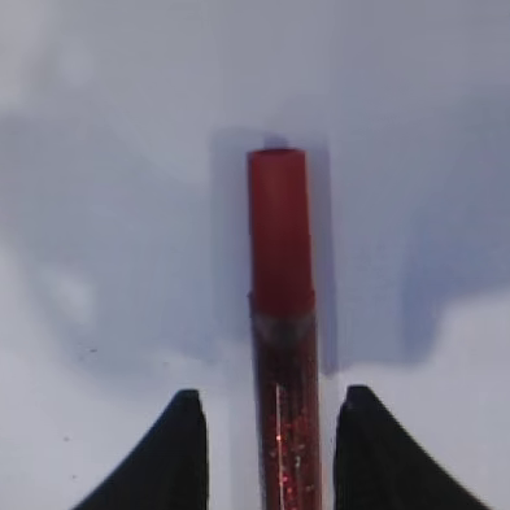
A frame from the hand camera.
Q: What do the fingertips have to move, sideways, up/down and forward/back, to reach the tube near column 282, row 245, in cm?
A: 0.4 cm right, 2.6 cm up and 1.8 cm forward
